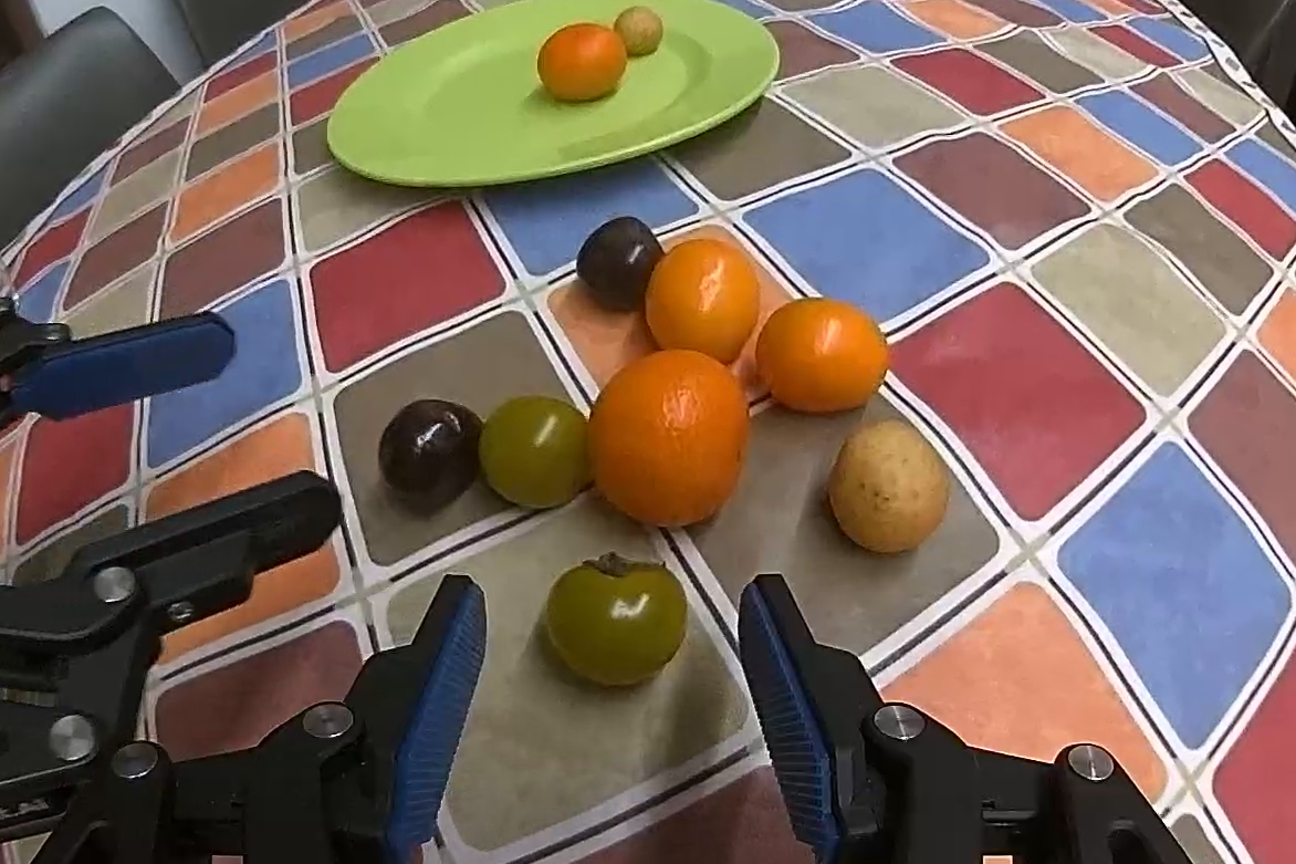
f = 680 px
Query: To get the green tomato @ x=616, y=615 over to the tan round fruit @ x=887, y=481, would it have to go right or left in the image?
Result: Right
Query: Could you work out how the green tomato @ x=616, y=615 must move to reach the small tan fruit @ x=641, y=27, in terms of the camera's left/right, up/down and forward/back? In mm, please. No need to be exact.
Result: Right 14 mm, up 234 mm, forward 183 mm
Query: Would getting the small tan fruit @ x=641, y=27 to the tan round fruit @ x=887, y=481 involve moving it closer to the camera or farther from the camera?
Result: Closer
